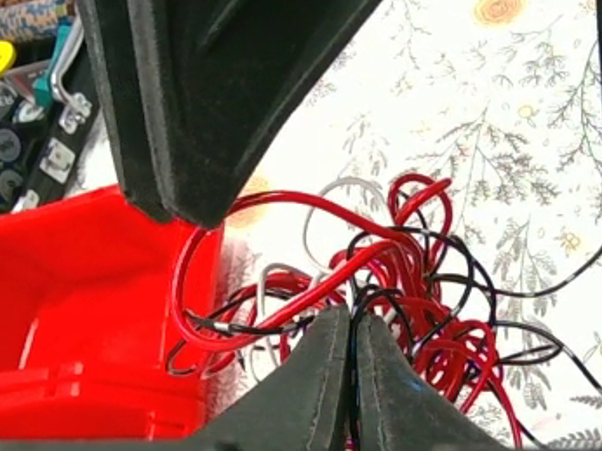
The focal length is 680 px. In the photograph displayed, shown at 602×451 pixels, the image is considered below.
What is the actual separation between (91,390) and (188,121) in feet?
0.82

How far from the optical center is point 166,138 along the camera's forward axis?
138 millimetres

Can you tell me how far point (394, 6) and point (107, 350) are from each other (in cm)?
32.0

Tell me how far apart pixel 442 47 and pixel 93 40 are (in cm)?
35.1

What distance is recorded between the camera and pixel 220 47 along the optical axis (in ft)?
0.46

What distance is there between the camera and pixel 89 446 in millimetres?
34

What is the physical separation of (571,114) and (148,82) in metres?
0.32

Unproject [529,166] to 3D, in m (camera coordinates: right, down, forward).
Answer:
(0.134, -0.035, 0.391)

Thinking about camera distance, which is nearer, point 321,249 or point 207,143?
point 207,143

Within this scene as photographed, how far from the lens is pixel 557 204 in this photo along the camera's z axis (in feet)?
1.22

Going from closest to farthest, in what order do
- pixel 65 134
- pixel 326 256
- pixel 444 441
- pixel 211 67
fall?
pixel 444 441 → pixel 211 67 → pixel 326 256 → pixel 65 134

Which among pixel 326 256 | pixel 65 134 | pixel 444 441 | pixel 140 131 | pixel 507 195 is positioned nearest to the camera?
pixel 444 441

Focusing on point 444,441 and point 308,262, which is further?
point 308,262

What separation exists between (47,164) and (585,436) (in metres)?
0.43

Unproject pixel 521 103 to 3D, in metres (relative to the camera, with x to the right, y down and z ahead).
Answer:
(0.137, -0.076, 0.416)

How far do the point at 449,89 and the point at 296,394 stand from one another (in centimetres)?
38.2

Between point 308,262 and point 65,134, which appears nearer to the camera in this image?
point 308,262

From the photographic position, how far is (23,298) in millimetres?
495

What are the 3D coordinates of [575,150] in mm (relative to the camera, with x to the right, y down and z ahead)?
(158, -43, 383)

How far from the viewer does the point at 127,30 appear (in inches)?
6.14

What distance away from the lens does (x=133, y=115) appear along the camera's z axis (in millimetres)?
161

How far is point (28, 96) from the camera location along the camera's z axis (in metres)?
0.62

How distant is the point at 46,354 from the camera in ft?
1.58
